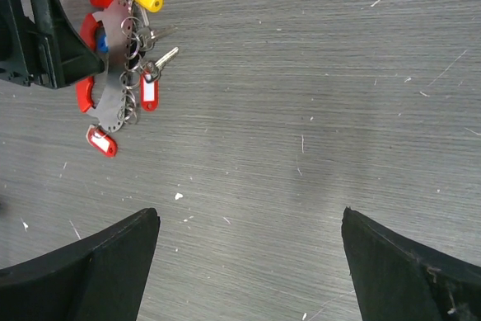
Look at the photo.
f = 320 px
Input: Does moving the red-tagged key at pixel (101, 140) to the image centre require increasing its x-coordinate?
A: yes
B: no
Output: A: yes
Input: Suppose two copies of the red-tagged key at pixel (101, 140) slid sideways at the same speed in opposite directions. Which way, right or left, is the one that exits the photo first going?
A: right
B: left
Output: B: left
